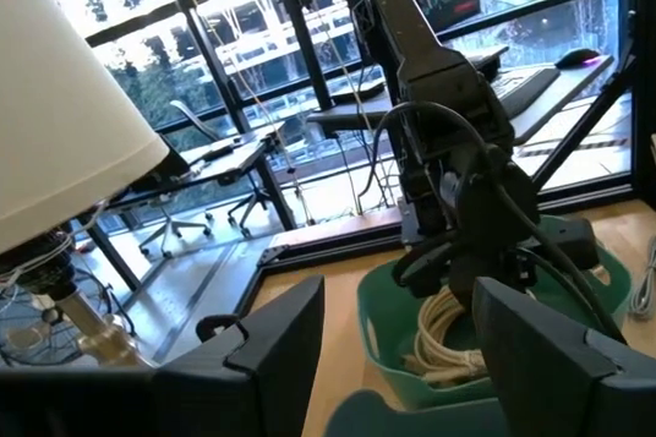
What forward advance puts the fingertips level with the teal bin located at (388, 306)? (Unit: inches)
14.3 in
